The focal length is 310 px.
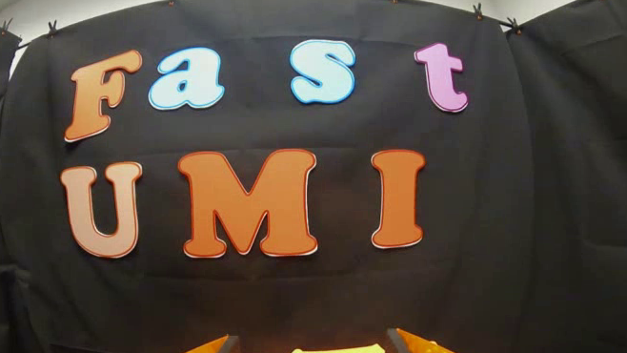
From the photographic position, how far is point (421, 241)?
3.307 ft

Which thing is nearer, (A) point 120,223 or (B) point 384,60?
(A) point 120,223

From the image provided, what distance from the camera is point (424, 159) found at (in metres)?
1.04

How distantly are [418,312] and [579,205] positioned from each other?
2.711ft

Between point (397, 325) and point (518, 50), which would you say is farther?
point (518, 50)

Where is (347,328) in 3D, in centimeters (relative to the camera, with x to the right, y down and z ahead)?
(11.7, 59.1, 94.4)

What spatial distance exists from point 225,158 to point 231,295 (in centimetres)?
50.3

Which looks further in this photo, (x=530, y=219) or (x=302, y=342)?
(x=530, y=219)

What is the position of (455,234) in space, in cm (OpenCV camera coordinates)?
(51.2, 22.6, 102.7)

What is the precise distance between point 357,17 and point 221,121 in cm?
72.5

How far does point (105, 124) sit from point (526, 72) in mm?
1804

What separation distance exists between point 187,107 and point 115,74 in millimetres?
376

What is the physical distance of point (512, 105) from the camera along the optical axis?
1148 mm

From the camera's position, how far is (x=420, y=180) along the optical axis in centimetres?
103.2

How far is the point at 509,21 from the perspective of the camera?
133.5cm

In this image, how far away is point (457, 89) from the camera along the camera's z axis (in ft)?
3.67

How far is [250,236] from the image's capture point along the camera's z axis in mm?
936

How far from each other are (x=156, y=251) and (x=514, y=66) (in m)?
1.75

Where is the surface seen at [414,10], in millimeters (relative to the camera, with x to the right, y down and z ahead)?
(439, -860, 1153)

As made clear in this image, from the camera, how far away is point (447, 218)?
3.379 ft

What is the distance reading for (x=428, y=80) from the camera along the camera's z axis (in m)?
1.10
